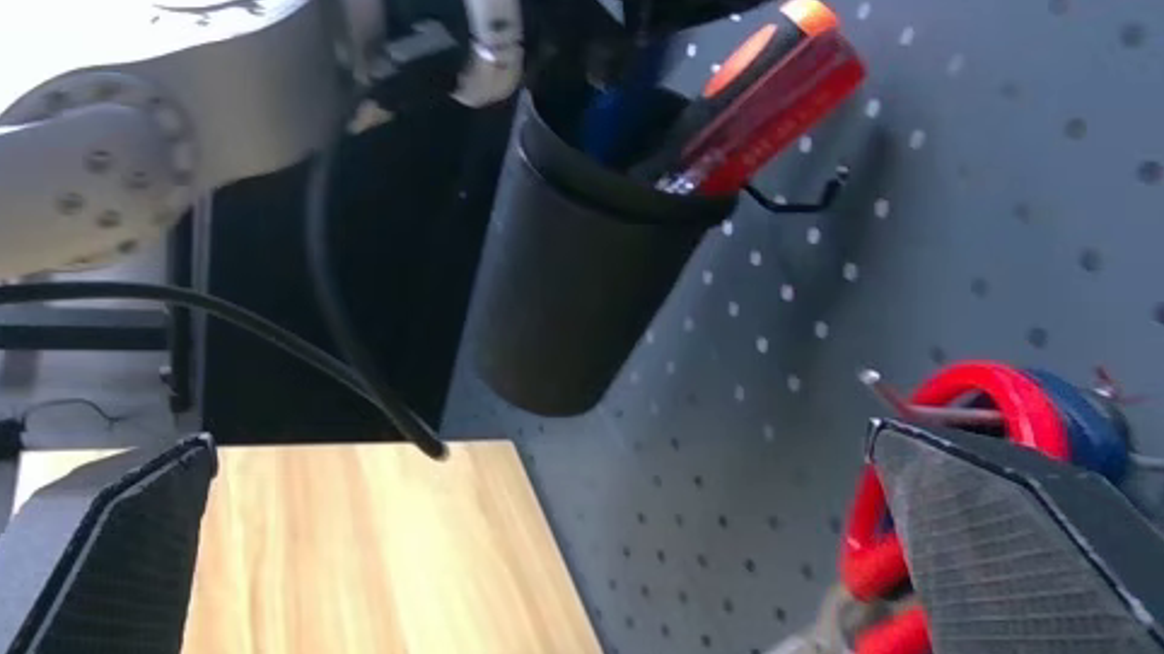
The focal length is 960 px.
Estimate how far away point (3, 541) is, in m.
0.076
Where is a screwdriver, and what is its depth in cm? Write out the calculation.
Pixel: (793, 71)
Edge pixels: (715, 72), (784, 146)
Size in the image = sqrt((784 - 715)^2 + (146 - 72)^2) = 101 px
Physical size ≈ 3.2 cm
Depth = focal length * physical size / size in the image = 960 * 3.2 / 101 = 30.4 cm
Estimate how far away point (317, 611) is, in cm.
46.5
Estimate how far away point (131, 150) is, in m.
0.227
